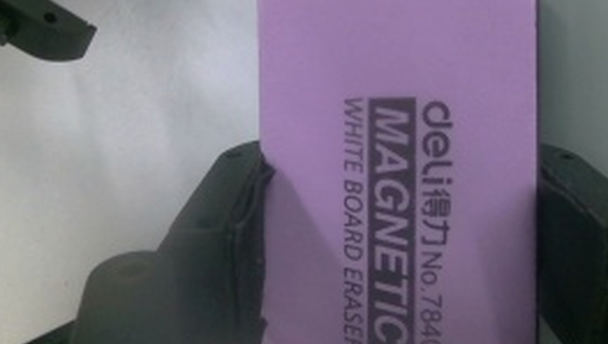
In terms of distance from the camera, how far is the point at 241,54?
0.737 feet

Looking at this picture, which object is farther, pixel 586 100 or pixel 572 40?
pixel 572 40

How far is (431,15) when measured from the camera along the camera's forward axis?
0.083 metres

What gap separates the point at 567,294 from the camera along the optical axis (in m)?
0.076

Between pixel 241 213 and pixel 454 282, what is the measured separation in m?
0.038

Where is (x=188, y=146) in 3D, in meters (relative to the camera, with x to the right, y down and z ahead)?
(-0.045, -0.010, 0.204)

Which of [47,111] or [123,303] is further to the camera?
[47,111]

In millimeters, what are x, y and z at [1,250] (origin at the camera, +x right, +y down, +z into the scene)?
(-104, 27, 184)

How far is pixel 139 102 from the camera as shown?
0.212 m

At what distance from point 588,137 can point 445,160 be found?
0.036m

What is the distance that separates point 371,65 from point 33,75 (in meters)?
0.180

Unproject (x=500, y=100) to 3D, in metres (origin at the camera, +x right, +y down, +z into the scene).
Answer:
(0.033, -0.012, 0.081)

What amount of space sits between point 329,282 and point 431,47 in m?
0.045

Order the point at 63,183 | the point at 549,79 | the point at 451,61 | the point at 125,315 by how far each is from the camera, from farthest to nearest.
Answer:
the point at 63,183 > the point at 549,79 > the point at 451,61 > the point at 125,315

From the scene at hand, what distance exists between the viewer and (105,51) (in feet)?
0.731

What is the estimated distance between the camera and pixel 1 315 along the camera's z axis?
0.572ft

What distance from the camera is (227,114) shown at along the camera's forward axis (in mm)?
211

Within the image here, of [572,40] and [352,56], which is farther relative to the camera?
[572,40]

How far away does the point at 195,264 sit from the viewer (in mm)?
74

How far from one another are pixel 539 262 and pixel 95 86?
0.620 feet

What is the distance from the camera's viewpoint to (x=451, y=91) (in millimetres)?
83

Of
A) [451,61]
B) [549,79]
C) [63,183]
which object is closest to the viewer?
[451,61]

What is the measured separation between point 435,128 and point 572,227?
2.7cm
